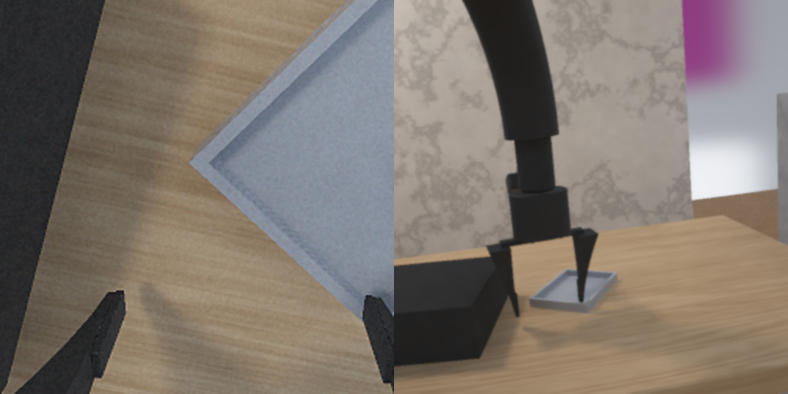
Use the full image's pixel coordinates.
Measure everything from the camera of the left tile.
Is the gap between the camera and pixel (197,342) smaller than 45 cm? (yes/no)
yes

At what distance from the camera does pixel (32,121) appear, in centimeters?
12.1 cm

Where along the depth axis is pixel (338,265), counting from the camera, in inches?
6.5 in

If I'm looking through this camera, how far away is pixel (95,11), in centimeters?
13.7 cm

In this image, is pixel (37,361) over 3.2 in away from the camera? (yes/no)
yes

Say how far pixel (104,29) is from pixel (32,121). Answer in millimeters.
41 mm

